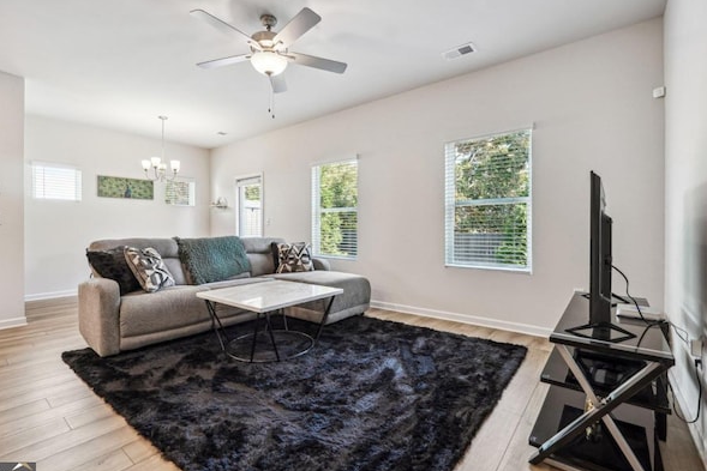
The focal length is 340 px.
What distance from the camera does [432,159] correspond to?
3.92 m

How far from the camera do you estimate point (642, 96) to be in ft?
9.09

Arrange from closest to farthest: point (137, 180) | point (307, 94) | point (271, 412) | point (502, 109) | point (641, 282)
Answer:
point (271, 412)
point (641, 282)
point (502, 109)
point (307, 94)
point (137, 180)

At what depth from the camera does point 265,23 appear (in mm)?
2598

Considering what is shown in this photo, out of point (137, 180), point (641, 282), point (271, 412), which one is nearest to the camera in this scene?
point (271, 412)

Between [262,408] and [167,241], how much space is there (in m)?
2.47

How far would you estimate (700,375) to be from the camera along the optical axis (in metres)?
1.67

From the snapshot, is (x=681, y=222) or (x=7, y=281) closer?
(x=681, y=222)

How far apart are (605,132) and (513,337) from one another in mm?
1965

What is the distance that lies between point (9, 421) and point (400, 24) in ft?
11.9

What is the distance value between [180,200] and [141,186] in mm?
764

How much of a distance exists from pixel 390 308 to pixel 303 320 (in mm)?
1179

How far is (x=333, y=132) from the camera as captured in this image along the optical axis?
4.88 m

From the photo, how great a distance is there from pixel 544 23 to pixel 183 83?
362 centimetres

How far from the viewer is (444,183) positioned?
3.84 metres

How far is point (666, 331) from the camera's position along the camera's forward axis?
1.75 meters

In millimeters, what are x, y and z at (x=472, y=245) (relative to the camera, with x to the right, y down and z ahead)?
(1277, 101, 3698)

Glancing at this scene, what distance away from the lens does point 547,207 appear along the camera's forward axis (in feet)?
10.5

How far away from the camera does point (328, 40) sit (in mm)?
2955

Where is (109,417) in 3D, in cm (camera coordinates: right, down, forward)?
(-133, 99, 181)

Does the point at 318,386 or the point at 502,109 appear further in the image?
the point at 502,109

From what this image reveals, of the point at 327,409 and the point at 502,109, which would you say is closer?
the point at 327,409

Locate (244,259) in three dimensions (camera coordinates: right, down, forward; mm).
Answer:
(-1343, 291, 4112)
